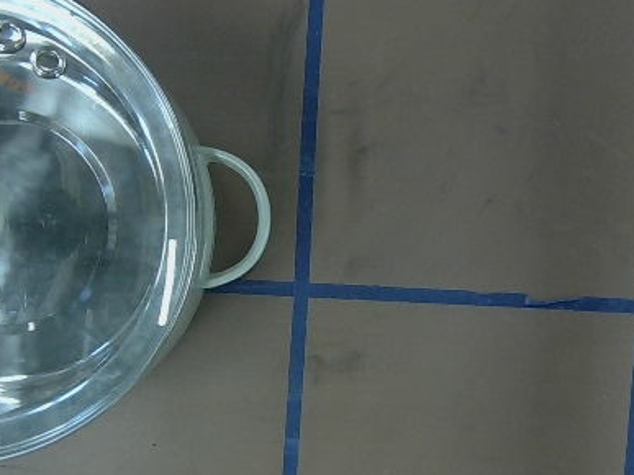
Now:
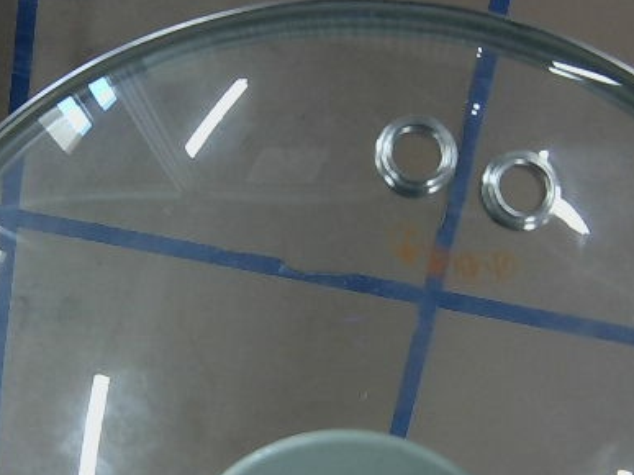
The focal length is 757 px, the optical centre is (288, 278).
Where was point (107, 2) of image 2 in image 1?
[371, 112]
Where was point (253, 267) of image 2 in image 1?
[507, 302]
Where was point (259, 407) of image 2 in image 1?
[530, 417]
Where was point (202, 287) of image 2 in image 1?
[473, 323]
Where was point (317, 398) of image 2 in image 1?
[570, 404]
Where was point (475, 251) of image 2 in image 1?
out of view
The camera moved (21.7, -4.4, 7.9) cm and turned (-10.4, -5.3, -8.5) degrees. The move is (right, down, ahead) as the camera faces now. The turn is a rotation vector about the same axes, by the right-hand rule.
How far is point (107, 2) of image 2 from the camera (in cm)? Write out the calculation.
Same point in image 1: (371, 112)
Lens distortion: small
Corrected for the turn = (371, 112) rotated by (10.4, 5.3, 8.5) degrees = (486, -22)
Disparity in x = 486 − 107 = 379 px
Pixels from centre = 486 − 288 = 198 px
Depth = (focal length × move right − pixels from centre × move ahead) ÷ disparity = (757 × 21.7 − 198 × 7.9) ÷ 379 = (16426.9 − 1564.2) ÷ 379 = 14862.7 ÷ 379 = 39.2 cm
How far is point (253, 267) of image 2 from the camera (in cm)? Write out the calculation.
Same point in image 1: (507, 302)
Lens distortion: small
Corrected for the turn = (507, 302) rotated by (10.4, 5.3, 8.5) degrees = (591, 202)
Disparity in x = 591 − 253 = 338 px
Pixels from centre = 591 − 288 = 303 px
Depth = (focal length × move right − pixels from centre × move ahead) ÷ disparity = (757 × 21.7 − 303 × 7.9) ÷ 338 = (16426.9 − 2393.7) ÷ 338 = 14033.2 ÷ 338 = 41.5 cm
